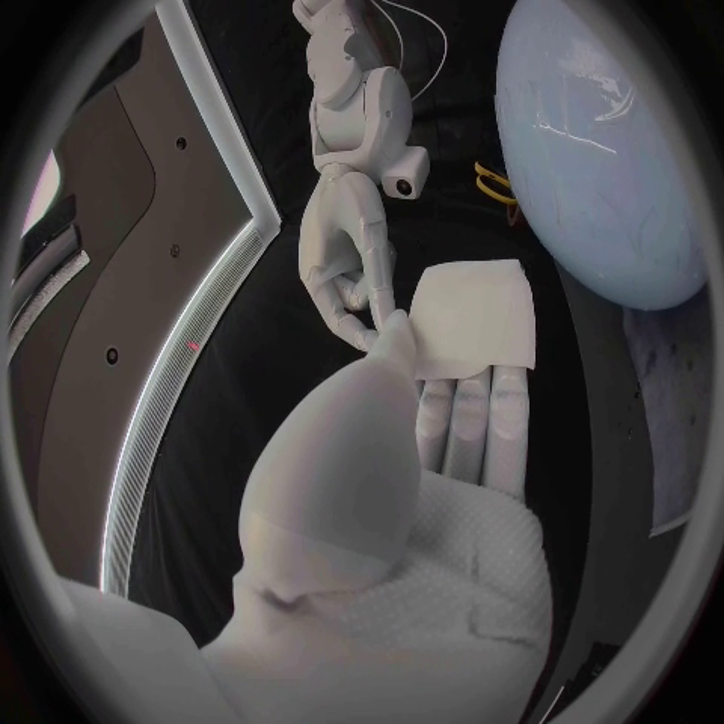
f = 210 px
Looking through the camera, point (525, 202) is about 9 centimetres away.
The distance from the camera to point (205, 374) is 94 centimetres.
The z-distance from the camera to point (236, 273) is 119 centimetres.
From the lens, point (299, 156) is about 97 centimetres away.
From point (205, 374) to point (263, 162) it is 119 centimetres.
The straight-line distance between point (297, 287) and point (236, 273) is 62 centimetres.
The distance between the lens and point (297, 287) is 96 centimetres.
